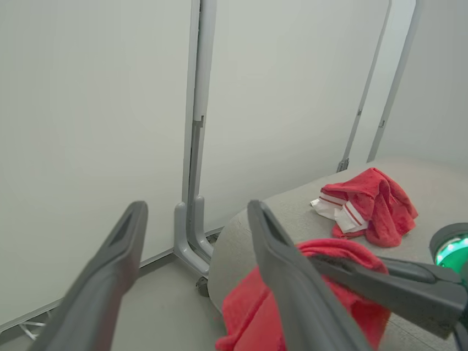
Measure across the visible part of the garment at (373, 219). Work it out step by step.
Real size ≈ 13.2 cm
Opposite edges: (346, 181), (392, 246)
Size in pixels = √((392 - 346)² + (246 - 181)²) = 80 px
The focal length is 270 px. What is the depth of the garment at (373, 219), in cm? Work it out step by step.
Distance from the camera = focal length · real size / size in pixels = 270 · 13.2 / 80 = 44.5 cm
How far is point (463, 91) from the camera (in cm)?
102.4
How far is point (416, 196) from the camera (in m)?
0.63
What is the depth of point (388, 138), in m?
1.31
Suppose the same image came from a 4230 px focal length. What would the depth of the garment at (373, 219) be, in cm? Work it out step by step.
Distance from the camera = focal length · real size / size in pixels = 4230 · 13.2 / 80 = 698.0 cm
